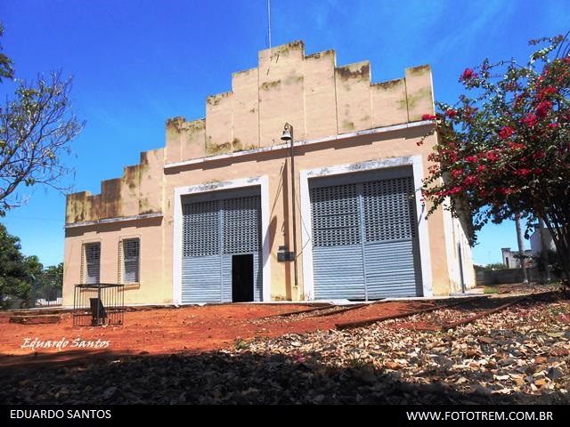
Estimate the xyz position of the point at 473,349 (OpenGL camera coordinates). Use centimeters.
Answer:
(245, -177, -609)

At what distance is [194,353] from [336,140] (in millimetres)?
11297

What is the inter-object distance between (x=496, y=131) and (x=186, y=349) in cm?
821

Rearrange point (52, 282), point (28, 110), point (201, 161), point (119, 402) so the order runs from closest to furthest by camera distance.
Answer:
point (119, 402)
point (28, 110)
point (201, 161)
point (52, 282)

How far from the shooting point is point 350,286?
16203 mm

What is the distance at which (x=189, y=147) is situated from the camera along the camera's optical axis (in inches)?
773

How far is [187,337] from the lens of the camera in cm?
921

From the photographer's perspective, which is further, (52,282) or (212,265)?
(52,282)

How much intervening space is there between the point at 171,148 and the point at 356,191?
8471 millimetres

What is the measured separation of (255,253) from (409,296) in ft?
19.5

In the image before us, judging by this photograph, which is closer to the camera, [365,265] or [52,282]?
[365,265]

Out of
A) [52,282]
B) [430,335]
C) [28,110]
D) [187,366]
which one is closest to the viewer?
[187,366]

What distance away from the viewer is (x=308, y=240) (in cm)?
1678

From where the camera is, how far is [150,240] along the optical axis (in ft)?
65.1

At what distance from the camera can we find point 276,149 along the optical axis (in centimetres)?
1770

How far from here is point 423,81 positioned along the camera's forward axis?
1553cm

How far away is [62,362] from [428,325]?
6.26 metres

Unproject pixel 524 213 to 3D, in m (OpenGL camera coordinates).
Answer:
(5.99, -0.01, -11.70)

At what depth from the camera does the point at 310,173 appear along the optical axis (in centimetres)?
1697

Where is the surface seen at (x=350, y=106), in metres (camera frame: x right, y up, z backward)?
(2.33, 3.81, -16.61)

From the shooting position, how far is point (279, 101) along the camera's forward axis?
1794 centimetres

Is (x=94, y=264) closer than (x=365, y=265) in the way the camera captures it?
No

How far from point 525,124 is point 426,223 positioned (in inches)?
217
